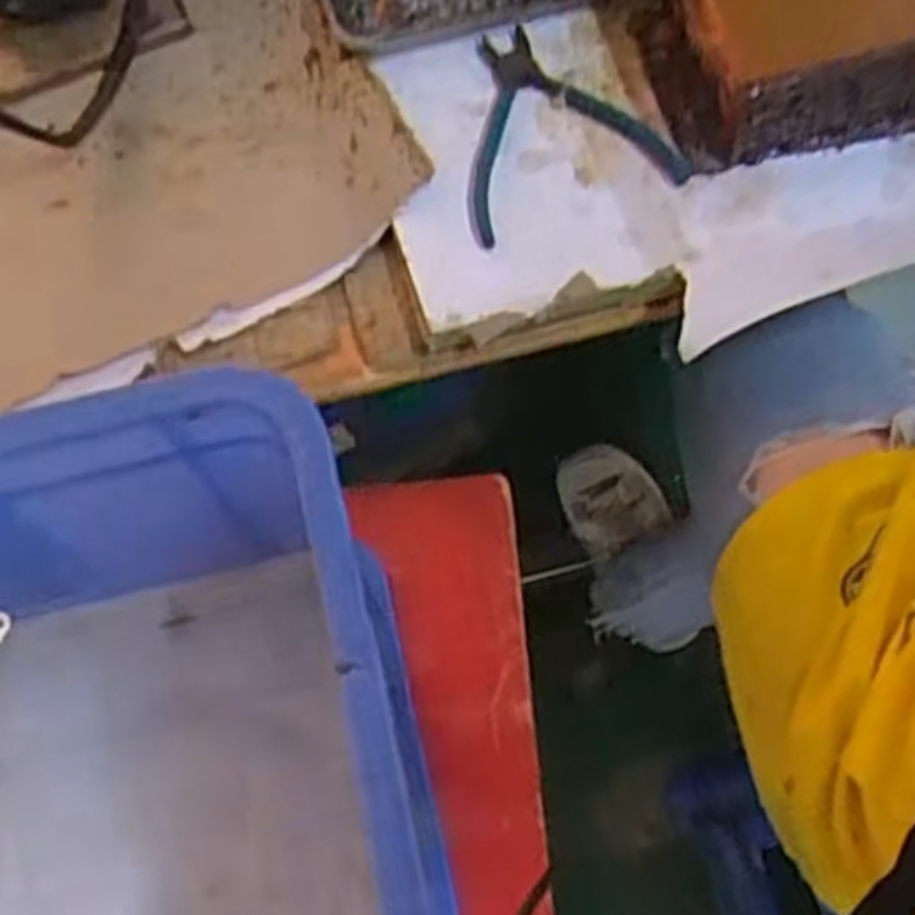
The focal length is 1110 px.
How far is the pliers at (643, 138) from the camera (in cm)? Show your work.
Opposite edges: (469, 167), (693, 167)
True span across the line of sight ~ 13.3 cm
Apparent span = 693 - 469 = 224 px
Depth = focal length * true span / apparent span = 1110 * 13.3 / 224 = 65.9 cm
